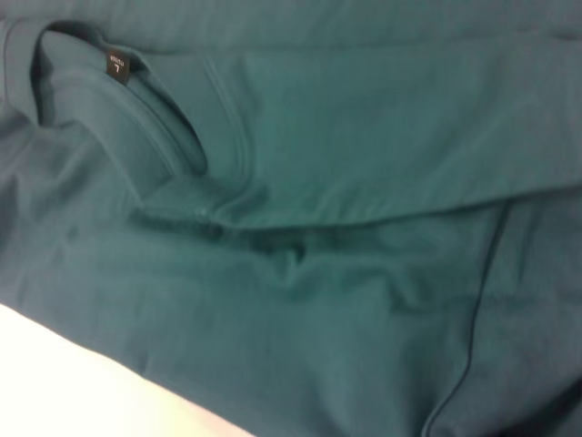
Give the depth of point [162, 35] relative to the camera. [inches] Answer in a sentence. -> From the viewpoint of this photo, point [162, 35] is 12.6 inches away.
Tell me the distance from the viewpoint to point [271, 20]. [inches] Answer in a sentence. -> Point [271, 20] has a depth from the camera of 11.1 inches.
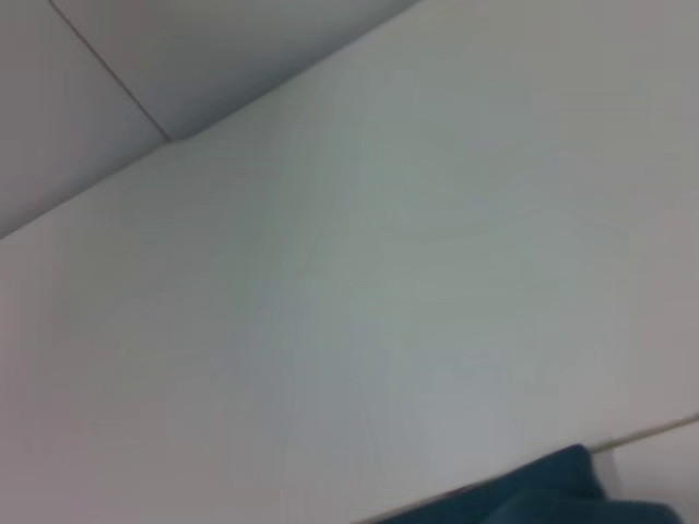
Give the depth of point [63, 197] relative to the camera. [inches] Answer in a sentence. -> From the viewpoint of this photo, point [63, 197] is 36.3 inches away.
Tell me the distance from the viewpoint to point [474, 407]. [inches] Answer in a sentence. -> Point [474, 407] has a depth from the camera of 13.7 inches.
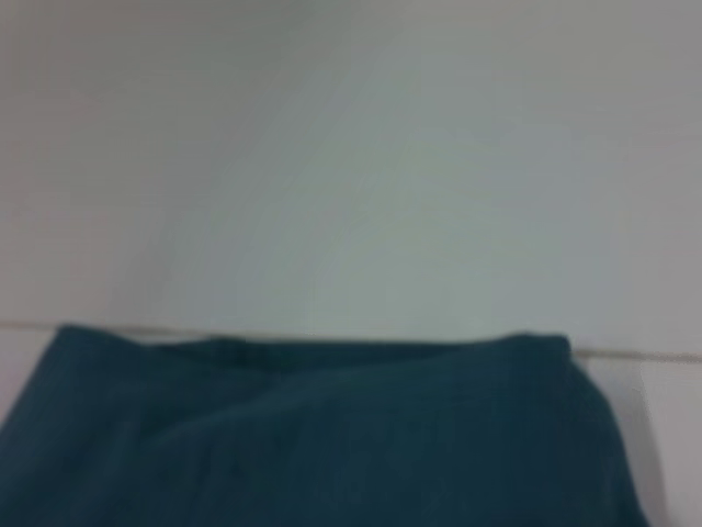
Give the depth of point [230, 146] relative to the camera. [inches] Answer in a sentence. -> From the viewpoint of this photo, point [230, 146] is 17.8 inches away.
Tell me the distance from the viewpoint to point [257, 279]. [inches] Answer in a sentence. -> Point [257, 279] has a depth from the camera of 13.9 inches.
